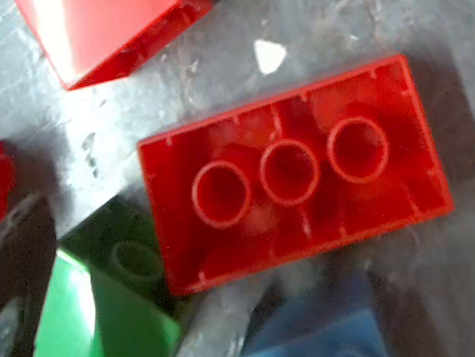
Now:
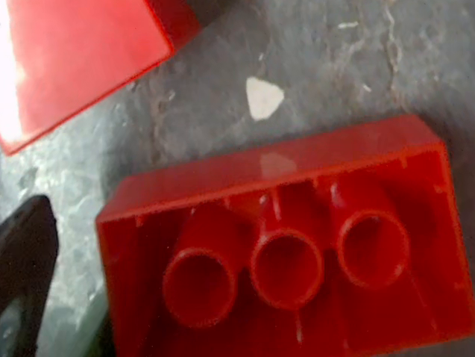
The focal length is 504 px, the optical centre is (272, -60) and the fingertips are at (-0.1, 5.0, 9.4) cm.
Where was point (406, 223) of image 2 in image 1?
[383, 125]
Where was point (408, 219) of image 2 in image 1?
[383, 122]
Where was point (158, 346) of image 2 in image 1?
[192, 244]
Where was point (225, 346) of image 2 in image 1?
[247, 242]
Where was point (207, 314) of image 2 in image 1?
[229, 216]
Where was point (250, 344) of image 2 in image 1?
[266, 239]
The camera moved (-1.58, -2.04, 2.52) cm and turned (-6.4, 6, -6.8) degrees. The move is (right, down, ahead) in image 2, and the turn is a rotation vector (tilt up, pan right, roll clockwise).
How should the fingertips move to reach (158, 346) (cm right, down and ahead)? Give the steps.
Match in image 1: (192, 244)
Lens distortion: small
Without the rotation = (192, 244) rotated by (6.4, -6, 6.8) degrees = (112, 164)
Disparity in y = 164 − 346 = -182 px
Pixels from centre = 164 − (-60) = 224 px
Depth = (focal length × move down − pixels from centre × move ahead) / disparity = (504 × (-2.04) − 224 × 2.52) / (-182) = (-1028.16 − 564.48) / (-182) = -1592.64 / (-182) = 8.8 cm
Right of the camera ≈ -2.0 cm
Down from the camera ≈ 6.6 cm
Offset = (right, down, depth) − fingertips = (-2.0, 6.6, 8.8) − (-0.1, 5.0, 9.4) = (-1.9, 1.6, -0.6) cm
Would the fingertips close on that exact spot? maybe
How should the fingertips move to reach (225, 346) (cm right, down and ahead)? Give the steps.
Match in image 1: (247, 242)
Lens distortion: small
Without the rotation = (247, 242) rotated by (6.4, -6, 6.8) degrees = (166, 166)
Disparity in y = 166 − 346 = -180 px
Pixels from centre = 166 − (-60) = 226 px
Depth = (focal length × move down − pixels from centre × move ahead) / disparity = (504 × (-2.04) − 226 × 2.52) / (-180) = (-1028.16 − 569.52) / (-180) = -1597.68 / (-180) = 8.9 cm
Right of the camera ≈ -0.8 cm
Down from the camera ≈ 6.7 cm
Offset = (right, down, depth) − fingertips = (-0.8, 6.7, 8.9) − (-0.1, 5.0, 9.4) = (-0.7, 1.7, -0.5) cm
Would the fingertips close on that exact spot? maybe
